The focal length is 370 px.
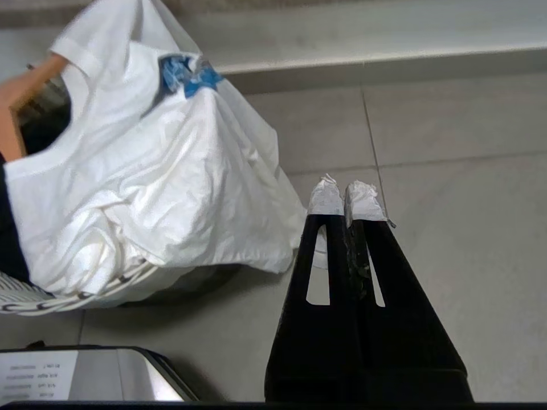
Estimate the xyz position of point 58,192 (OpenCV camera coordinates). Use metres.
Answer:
(-0.250, -0.015, 0.457)

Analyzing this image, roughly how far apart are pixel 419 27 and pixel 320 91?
25.9 cm

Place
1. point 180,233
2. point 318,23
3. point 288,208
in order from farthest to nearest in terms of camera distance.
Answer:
point 318,23 > point 288,208 > point 180,233

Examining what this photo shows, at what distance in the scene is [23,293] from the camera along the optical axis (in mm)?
444

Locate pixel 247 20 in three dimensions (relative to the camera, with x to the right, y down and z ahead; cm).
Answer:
(-5.1, -36.8, 73.9)

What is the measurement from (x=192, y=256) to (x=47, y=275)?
0.153m

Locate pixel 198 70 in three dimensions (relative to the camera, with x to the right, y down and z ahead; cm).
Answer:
(-7.7, -14.0, 39.1)

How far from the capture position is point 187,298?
650 mm

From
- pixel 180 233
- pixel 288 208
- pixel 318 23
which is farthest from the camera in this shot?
pixel 318 23

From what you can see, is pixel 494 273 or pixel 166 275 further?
pixel 494 273

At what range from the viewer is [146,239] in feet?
1.271

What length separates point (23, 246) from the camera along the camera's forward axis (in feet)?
1.440

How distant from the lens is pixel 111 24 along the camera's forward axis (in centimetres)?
52.7

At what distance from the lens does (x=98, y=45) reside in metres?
0.522

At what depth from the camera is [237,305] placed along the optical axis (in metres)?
0.685

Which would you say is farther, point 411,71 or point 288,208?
point 411,71

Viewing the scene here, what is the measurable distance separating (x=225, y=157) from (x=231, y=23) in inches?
18.88

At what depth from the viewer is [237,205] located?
0.435m

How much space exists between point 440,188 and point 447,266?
6.68 inches

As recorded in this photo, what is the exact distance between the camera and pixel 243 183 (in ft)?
1.409

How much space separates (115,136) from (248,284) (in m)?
0.362

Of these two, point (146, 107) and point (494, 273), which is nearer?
point (146, 107)

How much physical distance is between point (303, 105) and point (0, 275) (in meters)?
0.653
